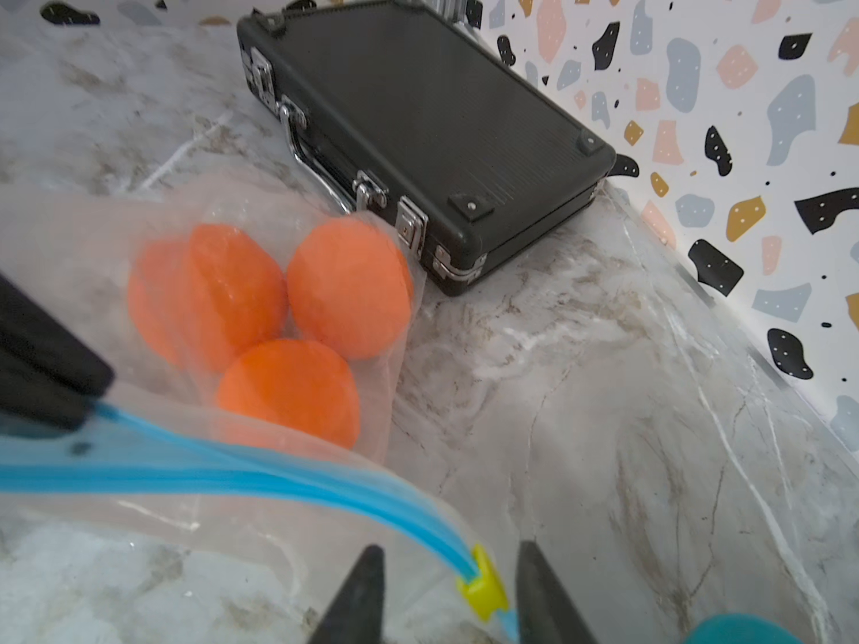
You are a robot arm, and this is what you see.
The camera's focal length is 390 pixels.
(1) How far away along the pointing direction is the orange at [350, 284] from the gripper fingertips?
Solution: 143mm.
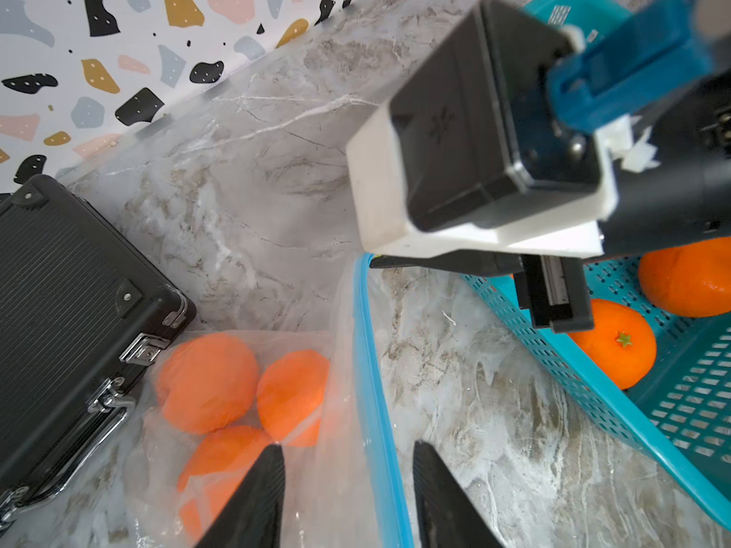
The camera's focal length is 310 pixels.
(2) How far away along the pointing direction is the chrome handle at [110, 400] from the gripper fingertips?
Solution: 130mm.
